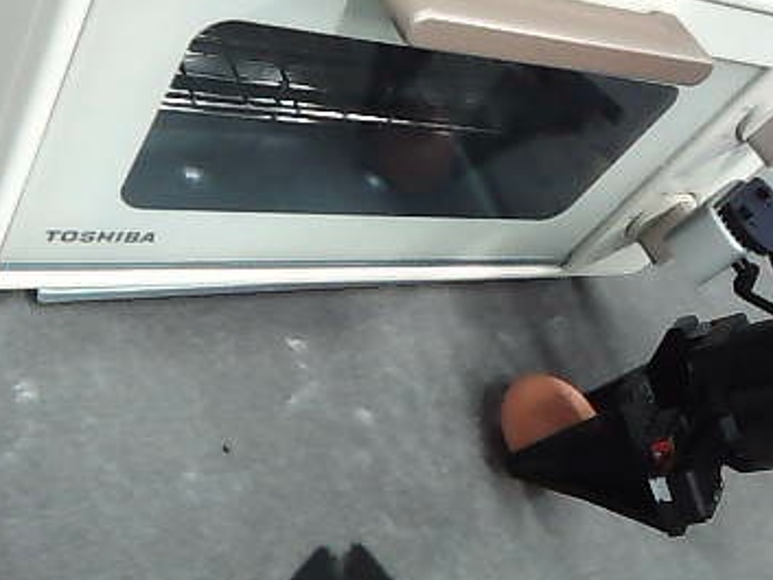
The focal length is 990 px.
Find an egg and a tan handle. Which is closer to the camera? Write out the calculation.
Egg: pixel (541, 403), depth ≈ 45.8 cm
Tan handle: pixel (445, 14), depth ≈ 27.7 cm
Comparison: 27.7 < 45.8
Closer: tan handle
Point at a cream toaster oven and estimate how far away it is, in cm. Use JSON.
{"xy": [279, 3], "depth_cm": 28.6}
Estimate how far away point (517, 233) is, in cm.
47.6
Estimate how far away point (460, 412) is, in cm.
47.3
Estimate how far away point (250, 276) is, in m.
0.413
